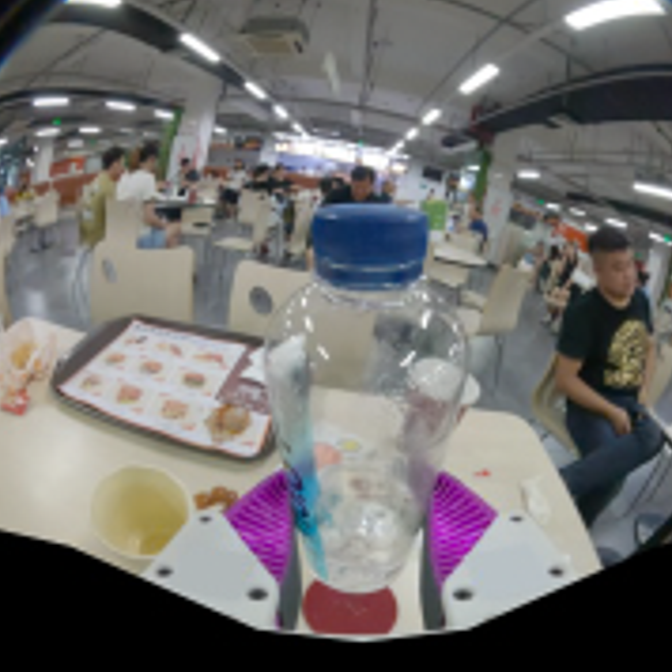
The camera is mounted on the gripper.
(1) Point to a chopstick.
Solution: I don't see a chopstick.
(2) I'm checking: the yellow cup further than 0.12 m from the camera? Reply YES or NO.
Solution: YES
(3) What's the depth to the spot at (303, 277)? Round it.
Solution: It's roughly 0.7 m from the lens.
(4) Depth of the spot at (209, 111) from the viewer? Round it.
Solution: About 5.3 m from the camera.
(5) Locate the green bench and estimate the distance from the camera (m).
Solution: I can't spot any green bench.
